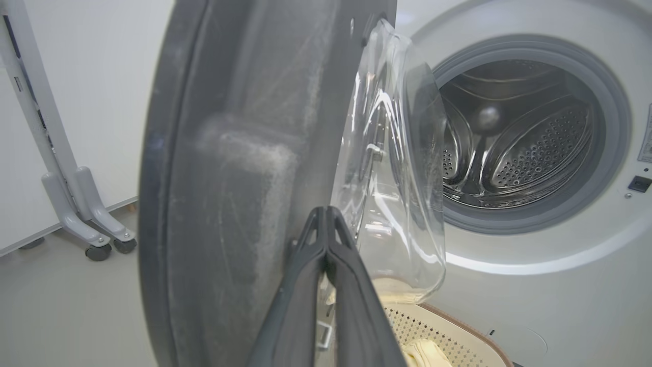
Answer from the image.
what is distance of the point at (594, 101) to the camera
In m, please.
0.324 m
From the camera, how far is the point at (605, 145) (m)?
0.332 m
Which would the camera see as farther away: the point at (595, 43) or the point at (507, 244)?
the point at (507, 244)
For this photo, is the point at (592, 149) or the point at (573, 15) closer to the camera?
the point at (573, 15)
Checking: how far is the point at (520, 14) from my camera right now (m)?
0.327 m
